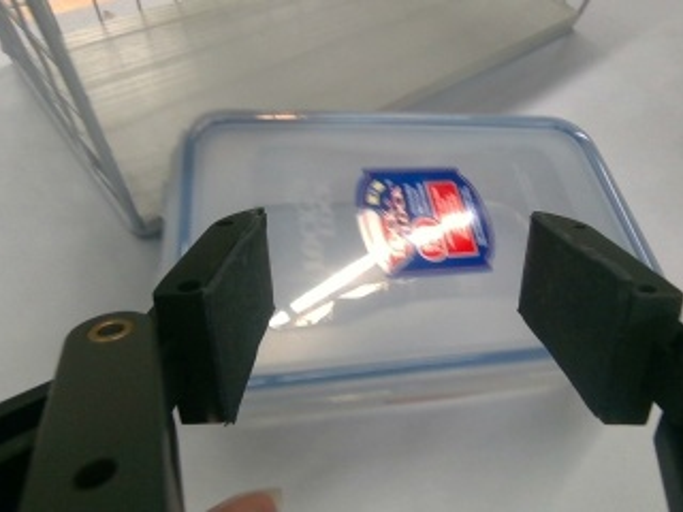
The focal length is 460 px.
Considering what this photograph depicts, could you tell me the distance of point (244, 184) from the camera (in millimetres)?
242

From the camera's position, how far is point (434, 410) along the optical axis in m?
0.212

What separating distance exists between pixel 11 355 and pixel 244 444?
0.346ft

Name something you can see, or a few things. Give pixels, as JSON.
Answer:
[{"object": "sticker", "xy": [425, 222]}, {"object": "lid", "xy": [395, 257]}]

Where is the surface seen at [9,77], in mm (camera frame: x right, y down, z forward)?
(-195, -105, 282)

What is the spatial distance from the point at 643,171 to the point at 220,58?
0.305 meters

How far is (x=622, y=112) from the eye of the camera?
0.352m

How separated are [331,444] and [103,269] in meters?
0.136

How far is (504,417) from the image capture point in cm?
21.5

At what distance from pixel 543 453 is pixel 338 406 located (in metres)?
0.097

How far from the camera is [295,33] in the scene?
0.336m

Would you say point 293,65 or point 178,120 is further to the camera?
point 293,65

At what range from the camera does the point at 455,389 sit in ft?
0.720

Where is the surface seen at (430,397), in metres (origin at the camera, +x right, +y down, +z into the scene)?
(0.042, 0.067, 0.215)

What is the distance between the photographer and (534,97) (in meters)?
0.344

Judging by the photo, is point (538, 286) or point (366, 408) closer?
point (538, 286)

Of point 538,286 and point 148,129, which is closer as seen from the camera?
point 538,286

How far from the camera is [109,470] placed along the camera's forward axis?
5.3cm
